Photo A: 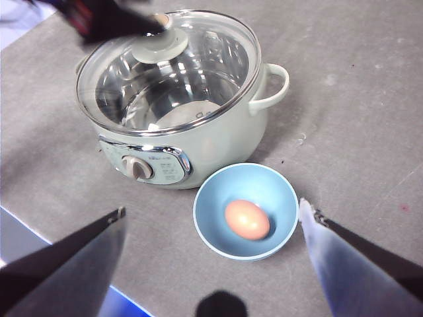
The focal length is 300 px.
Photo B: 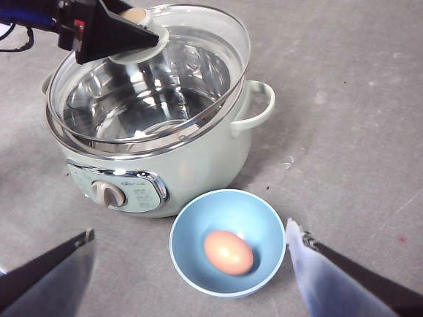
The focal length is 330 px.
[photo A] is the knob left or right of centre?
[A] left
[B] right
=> A
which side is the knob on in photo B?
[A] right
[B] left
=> B
